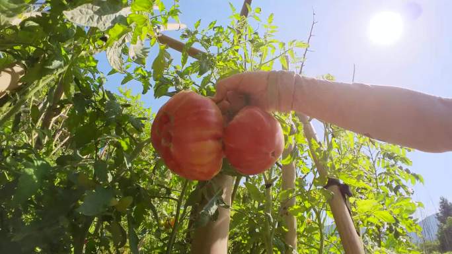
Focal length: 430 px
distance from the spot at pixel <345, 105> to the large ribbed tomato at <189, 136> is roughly 20.7 cm
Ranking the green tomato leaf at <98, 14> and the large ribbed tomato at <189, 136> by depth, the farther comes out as the large ribbed tomato.
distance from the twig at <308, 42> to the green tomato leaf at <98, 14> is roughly 60.1 cm
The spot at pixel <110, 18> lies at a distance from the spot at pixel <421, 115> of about 38.5 cm.
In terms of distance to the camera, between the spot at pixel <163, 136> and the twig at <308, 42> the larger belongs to the twig at <308, 42>.
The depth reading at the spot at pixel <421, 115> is 52.8 cm.
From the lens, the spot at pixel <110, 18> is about 42.5 cm away.
